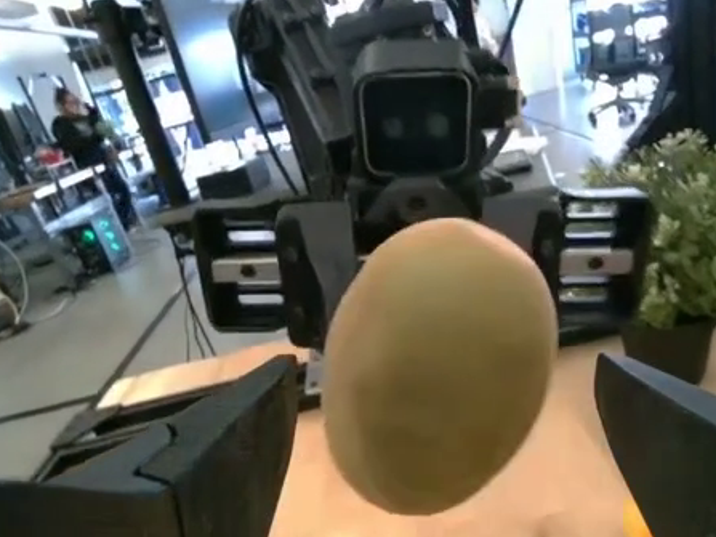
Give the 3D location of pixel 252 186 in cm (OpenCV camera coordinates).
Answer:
(-20.5, -15.9, 103.7)

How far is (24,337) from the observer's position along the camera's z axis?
12.280 ft

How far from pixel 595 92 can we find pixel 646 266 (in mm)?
5113

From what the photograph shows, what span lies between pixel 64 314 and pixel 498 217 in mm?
4392

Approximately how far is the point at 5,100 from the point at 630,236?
5.93 metres

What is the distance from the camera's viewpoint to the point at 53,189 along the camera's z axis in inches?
184.20

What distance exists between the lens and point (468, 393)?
10.4cm

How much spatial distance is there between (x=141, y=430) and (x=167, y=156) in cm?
66.1

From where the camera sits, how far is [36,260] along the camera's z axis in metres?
4.60

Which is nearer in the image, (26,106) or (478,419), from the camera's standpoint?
(478,419)

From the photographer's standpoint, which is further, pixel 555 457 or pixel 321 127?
pixel 555 457

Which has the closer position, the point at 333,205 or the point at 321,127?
the point at 333,205

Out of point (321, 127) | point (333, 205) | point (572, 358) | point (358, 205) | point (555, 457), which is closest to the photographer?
point (333, 205)

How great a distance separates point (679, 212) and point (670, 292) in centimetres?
5.9

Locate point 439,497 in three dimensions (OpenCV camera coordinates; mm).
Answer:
(18, 52, 114)

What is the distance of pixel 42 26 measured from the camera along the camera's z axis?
5.09m

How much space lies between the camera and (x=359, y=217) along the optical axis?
216mm

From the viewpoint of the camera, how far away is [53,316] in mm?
3993

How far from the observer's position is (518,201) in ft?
0.60

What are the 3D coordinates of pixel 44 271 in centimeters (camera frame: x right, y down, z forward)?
(-268.1, 3.1, 462.4)

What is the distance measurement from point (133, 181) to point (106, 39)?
4969 mm

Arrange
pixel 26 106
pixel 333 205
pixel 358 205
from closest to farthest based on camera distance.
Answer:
pixel 333 205 → pixel 358 205 → pixel 26 106

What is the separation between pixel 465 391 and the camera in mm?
104
